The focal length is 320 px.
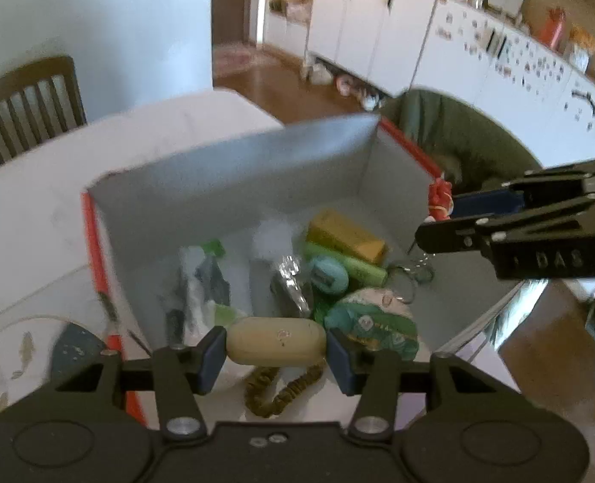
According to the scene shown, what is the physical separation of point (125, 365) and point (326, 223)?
0.770 feet

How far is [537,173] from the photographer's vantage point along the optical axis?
0.164 m

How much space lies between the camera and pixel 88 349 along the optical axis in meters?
0.221

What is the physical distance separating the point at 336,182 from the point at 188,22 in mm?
1056

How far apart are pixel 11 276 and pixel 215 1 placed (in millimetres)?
2814

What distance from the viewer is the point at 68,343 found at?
0.720 feet

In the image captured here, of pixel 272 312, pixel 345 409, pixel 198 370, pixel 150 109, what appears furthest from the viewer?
pixel 150 109

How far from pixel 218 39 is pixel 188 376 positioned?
10.004 feet

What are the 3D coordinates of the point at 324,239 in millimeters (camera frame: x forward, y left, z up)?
(296, -25, 2)

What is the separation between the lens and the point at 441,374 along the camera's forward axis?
0.082 meters

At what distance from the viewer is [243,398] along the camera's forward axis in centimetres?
21.7

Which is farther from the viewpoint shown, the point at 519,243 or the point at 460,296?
the point at 460,296

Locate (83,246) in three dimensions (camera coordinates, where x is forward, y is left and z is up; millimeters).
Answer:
(283, 225, -2)

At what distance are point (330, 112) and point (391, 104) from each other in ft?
4.699

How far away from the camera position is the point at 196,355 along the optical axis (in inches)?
4.15

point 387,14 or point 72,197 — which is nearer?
point 72,197

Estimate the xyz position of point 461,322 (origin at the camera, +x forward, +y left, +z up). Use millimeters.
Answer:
(273, -160, -75)

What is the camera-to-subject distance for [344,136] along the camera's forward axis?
293 millimetres

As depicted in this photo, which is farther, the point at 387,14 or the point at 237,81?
the point at 237,81

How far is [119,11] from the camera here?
2.412ft

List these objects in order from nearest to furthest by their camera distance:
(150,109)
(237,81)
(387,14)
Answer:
(150,109) < (387,14) < (237,81)

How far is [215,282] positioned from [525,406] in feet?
0.684

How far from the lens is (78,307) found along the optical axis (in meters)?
0.242
